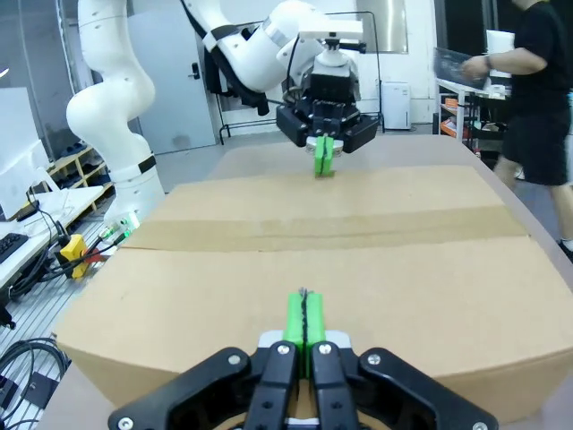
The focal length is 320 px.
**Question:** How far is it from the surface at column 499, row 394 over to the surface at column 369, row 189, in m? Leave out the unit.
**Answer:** 0.215

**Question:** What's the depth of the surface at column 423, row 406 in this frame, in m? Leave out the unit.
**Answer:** 0.076

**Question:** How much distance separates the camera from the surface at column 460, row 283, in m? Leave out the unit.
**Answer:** 0.177

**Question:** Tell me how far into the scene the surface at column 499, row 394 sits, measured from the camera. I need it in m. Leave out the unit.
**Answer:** 0.138

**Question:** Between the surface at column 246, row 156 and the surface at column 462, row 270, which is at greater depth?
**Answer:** surface at column 246, row 156

